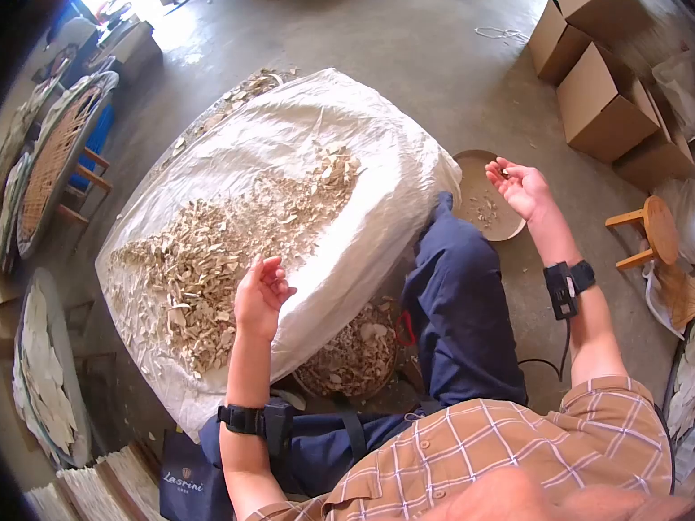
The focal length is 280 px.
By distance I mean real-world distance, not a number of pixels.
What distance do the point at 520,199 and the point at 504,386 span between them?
0.281 m

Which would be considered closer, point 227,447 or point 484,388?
point 227,447

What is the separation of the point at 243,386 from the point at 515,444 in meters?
0.312

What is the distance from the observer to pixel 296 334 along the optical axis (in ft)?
1.509

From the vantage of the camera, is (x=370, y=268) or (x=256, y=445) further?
(x=370, y=268)

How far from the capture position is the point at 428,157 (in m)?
0.475

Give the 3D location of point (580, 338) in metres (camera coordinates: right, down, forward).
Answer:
(0.302, 0.098, 0.253)

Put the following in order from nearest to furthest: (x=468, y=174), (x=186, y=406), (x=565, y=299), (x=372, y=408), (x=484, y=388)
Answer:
(x=565, y=299)
(x=484, y=388)
(x=186, y=406)
(x=372, y=408)
(x=468, y=174)

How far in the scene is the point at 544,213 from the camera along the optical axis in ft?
0.981

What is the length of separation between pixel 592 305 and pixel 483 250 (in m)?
0.170

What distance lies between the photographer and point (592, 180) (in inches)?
28.81

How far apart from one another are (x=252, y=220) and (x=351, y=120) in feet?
0.909

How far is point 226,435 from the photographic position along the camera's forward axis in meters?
0.278

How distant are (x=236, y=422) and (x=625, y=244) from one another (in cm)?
134.4

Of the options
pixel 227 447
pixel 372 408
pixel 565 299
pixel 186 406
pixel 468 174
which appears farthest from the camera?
pixel 468 174

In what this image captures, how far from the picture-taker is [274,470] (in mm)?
275

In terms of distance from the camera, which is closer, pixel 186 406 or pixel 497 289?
pixel 497 289

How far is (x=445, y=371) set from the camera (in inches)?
15.38

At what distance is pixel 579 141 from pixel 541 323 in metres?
0.757

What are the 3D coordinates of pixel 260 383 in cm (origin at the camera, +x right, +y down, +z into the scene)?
(-11.6, 15.4, 31.7)

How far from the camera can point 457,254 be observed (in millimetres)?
330

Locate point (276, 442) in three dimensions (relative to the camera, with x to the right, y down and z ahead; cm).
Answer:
(-9.7, 22.3, 28.3)

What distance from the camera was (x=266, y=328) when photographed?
343mm
